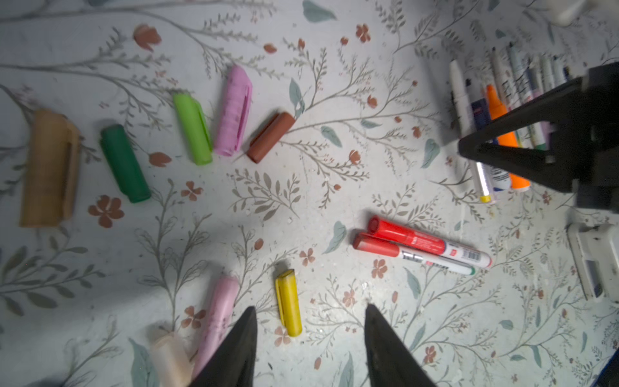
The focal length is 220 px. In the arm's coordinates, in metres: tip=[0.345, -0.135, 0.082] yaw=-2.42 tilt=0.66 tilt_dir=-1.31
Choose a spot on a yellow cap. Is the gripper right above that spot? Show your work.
Yellow cap: at (287, 280)
Where the gripper would land: (278, 282)
Offset right in the picture: about 0.006 m
Offset up in the picture: about 0.002 m
Picture right, in the arm's axes = (cos(yaw), sin(yaw)) = (cos(-2.42), sin(-2.42)) = (-0.751, -0.661)
Picture up, in the arm's axes = (-sin(yaw), cos(yaw)) = (0.661, -0.751)
Move = offset right * picture right + offset up * picture up = 0.006 * (-0.751, -0.661) + 0.002 * (0.661, -0.751) = (-0.003, -0.005) m
Target = tip + move = (0.345, -0.135) + (-0.003, -0.005) = (0.342, -0.140) m
Length of the move = sqrt((-0.003)^2 + (-0.005)^2) = 0.006 m
Lined up (within 0.02 m)? 0.006 < 0.02, so yes
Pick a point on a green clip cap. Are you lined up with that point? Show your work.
Green clip cap: at (114, 141)
Where the gripper would land: (278, 282)
Offset right in the picture: about -0.097 m
Offset up in the picture: about 0.081 m
Picture right, in the arm's axes = (cos(yaw), sin(yaw)) = (cos(-2.42), sin(-2.42)) = (-0.751, -0.661)
Picture up, in the arm's axes = (-sin(yaw), cos(yaw)) = (0.661, -0.751)
Move = offset right * picture right + offset up * picture up = -0.097 * (-0.751, -0.661) + 0.081 * (0.661, -0.751) = (0.126, 0.003) m
Target = tip + move = (0.345, -0.135) + (0.126, 0.003) = (0.471, -0.132) m
Length of the move = sqrt(0.126^2 + 0.003^2) = 0.126 m
Lined up (within 0.02 m)? 0.126 >= 0.02, so no
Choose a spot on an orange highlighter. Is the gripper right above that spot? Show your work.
Orange highlighter: at (493, 98)
Where the gripper would land: (278, 282)
Offset right in the picture: about 0.245 m
Offset up in the picture: about 0.169 m
Picture right, in the arm's axes = (cos(yaw), sin(yaw)) = (cos(-2.42), sin(-2.42)) = (-0.751, -0.661)
Picture up, in the arm's axes = (-sin(yaw), cos(yaw)) = (0.661, -0.751)
Move = offset right * picture right + offset up * picture up = 0.245 * (-0.751, -0.661) + 0.169 * (0.661, -0.751) = (-0.072, -0.289) m
Target = tip + move = (0.345, -0.135) + (-0.072, -0.289) = (0.273, -0.424) m
Length of the move = sqrt((-0.072)^2 + (-0.289)^2) = 0.298 m
Lined up (within 0.02 m)? 0.298 >= 0.02, so no
